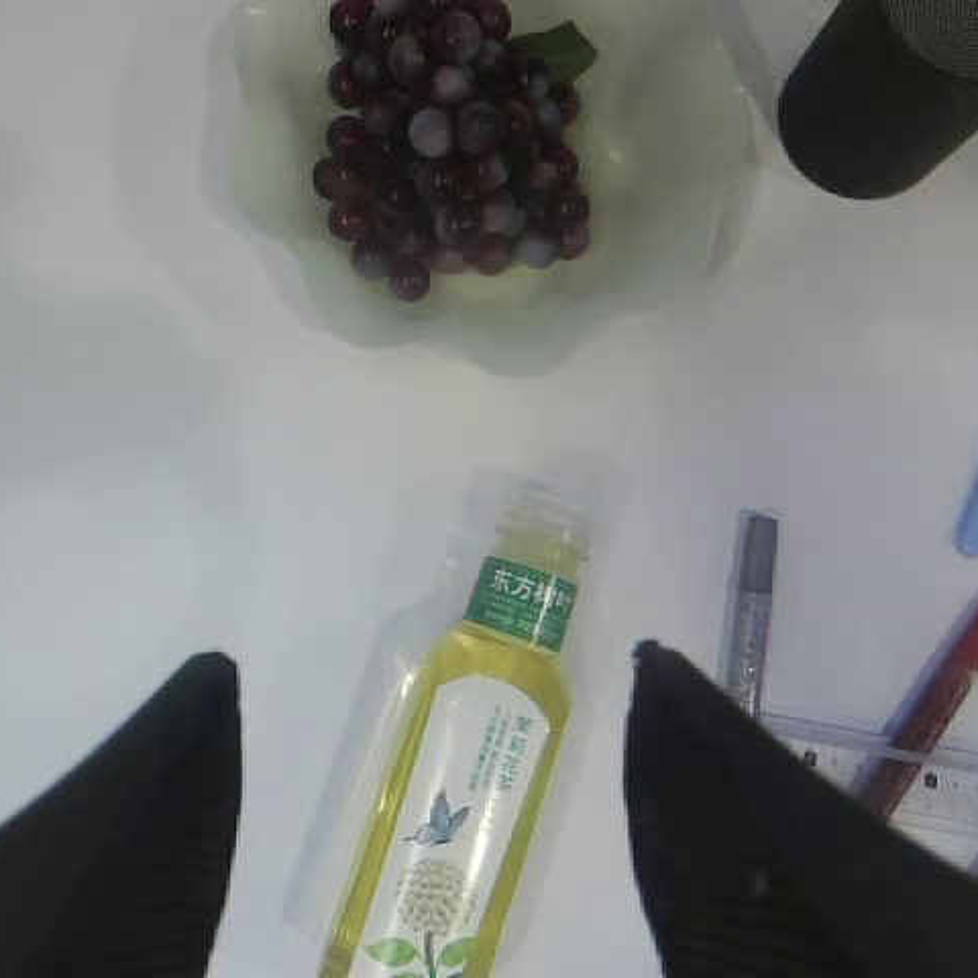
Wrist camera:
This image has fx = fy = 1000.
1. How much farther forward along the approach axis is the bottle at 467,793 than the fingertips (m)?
0.195 metres
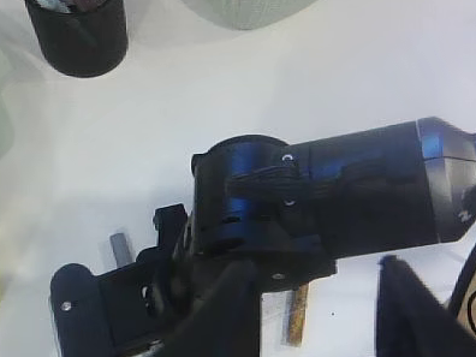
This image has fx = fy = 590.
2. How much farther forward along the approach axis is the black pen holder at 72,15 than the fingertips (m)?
0.381 metres
